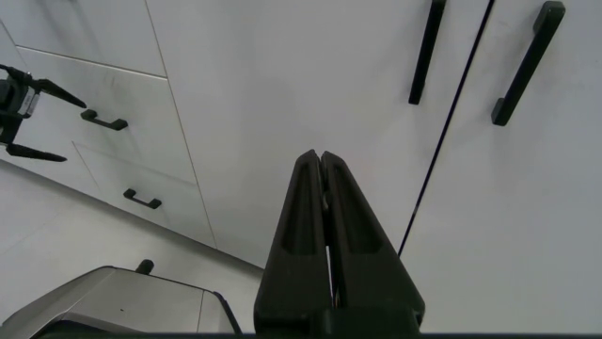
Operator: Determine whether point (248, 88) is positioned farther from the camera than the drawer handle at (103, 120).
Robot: no
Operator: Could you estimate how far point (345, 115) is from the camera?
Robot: roughly 374 mm
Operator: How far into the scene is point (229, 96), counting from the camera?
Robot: roughly 428 mm
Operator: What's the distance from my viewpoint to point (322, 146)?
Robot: roughly 418 mm
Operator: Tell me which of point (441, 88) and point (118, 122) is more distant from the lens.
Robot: point (118, 122)
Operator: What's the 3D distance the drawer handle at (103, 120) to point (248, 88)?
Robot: roughly 364 mm
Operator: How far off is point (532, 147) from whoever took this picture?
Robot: roughly 296 mm
